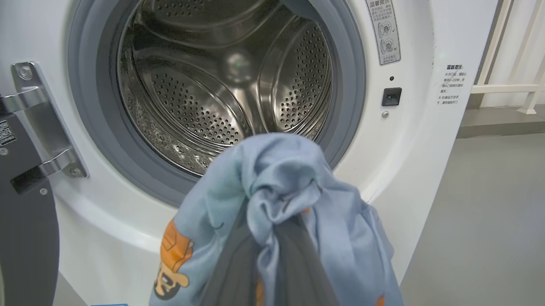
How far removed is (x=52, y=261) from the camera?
0.884ft

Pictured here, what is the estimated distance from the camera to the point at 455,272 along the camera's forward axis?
564 mm

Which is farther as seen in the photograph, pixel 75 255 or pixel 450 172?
pixel 450 172

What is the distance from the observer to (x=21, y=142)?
23.8 cm

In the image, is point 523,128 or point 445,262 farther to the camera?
point 523,128

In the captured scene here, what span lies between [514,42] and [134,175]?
1703mm

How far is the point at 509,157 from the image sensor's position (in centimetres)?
97.7

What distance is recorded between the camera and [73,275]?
14.23 inches

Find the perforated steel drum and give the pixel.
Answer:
[218,88]

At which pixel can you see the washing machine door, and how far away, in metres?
(8,229), 0.225 metres

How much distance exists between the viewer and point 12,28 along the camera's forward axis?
219 millimetres

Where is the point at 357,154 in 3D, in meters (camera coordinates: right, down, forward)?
(0.118, 0.003, 0.336)

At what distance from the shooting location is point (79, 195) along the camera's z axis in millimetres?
315

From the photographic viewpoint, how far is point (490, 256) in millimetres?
589

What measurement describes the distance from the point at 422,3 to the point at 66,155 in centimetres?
43.1

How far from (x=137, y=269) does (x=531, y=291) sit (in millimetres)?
816

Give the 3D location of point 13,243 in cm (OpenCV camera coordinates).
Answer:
(-25.8, 9.0, 22.9)

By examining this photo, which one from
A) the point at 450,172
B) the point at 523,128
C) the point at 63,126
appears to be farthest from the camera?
the point at 523,128

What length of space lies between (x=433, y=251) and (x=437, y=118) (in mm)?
487
